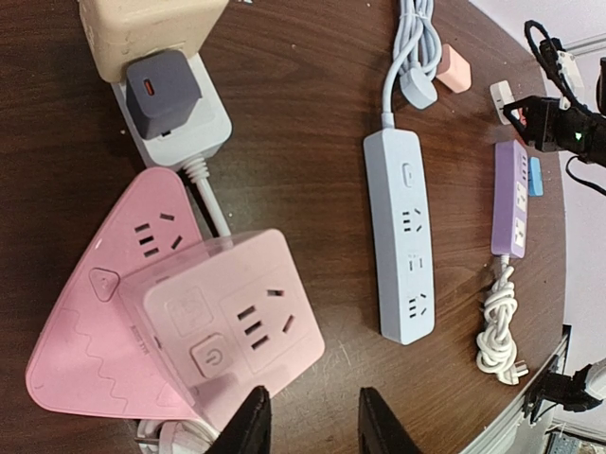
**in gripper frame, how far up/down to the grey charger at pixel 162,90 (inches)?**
Go 3.8 inches up.

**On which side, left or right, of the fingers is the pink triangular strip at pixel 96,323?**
The answer is left.

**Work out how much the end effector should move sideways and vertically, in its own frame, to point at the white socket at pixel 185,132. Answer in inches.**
Move the gripper 2.7 inches left and 2.9 inches up.

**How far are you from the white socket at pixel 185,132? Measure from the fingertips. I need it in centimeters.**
Estimated at 14.0 centimeters.

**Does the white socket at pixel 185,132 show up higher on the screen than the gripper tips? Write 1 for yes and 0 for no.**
1.

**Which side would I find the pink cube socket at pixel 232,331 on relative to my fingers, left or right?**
I'm going with left.

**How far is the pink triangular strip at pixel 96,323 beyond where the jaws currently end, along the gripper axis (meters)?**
About 0.029 meters.

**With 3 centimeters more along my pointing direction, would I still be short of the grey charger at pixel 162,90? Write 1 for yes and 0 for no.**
1

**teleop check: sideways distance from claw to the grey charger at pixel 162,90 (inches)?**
Estimate: 2.6 inches left.

